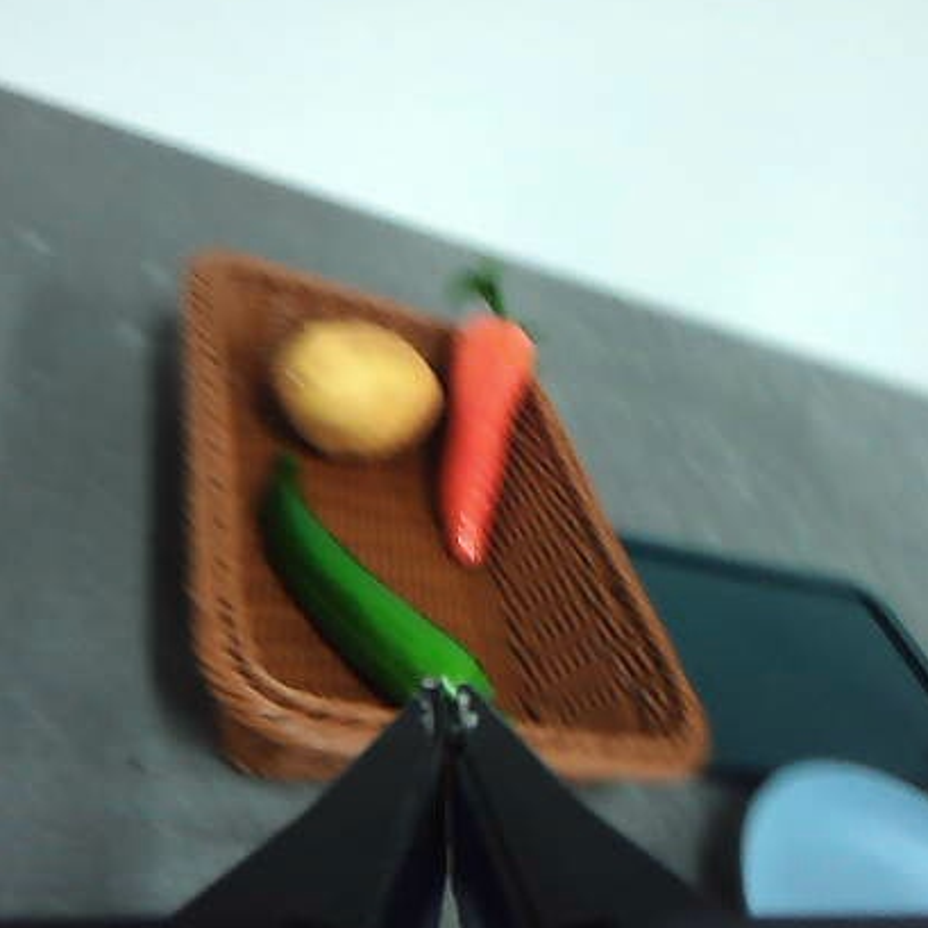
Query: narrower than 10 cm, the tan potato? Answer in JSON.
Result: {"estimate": true}
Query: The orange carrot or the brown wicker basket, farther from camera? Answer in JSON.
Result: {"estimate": "orange carrot"}
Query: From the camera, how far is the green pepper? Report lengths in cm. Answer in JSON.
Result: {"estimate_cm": 39.0}
